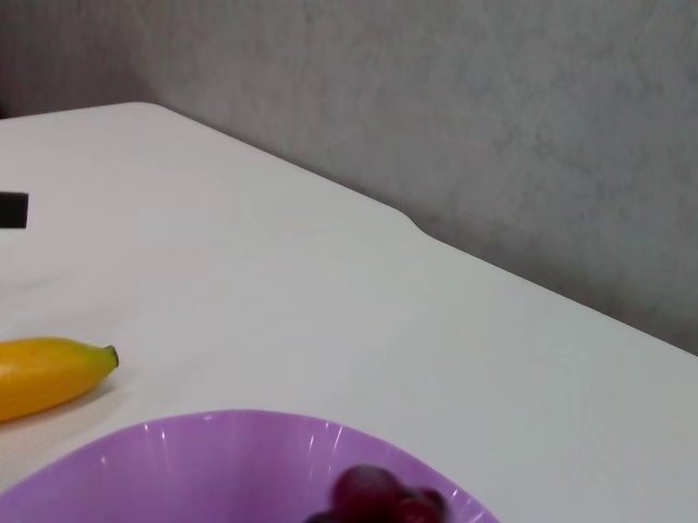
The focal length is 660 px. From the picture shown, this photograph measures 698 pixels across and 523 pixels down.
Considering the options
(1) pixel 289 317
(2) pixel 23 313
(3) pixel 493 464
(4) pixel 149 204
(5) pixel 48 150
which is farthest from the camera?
(5) pixel 48 150

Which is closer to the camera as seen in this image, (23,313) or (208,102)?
(23,313)

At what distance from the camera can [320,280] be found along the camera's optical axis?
523 millimetres

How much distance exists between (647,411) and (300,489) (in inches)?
10.56

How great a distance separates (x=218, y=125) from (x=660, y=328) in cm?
55.2

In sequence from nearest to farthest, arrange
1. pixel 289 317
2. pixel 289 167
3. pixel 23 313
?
pixel 23 313 < pixel 289 317 < pixel 289 167

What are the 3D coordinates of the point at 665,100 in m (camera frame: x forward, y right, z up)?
(0.485, 0.225, 0.118)

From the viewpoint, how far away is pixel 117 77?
928 mm

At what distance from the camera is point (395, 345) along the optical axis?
17.89 inches

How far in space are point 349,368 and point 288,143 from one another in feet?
1.300

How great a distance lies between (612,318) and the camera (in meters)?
0.544

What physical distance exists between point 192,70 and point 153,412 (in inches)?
22.40

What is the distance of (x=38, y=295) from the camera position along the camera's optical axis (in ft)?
1.439

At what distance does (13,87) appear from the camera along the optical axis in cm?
114.4

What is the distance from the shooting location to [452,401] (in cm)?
40.8

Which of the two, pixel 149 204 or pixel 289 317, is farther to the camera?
pixel 149 204

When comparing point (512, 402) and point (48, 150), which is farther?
point (48, 150)

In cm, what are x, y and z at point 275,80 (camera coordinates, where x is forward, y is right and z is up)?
(73.3, -8.9, 20.3)

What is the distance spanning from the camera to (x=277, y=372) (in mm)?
406

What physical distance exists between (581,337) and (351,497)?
0.301m

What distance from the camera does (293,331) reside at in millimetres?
450

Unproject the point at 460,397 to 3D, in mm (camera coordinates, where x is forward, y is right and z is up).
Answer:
(415, 65, -84)

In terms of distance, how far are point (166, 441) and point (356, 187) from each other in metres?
0.475
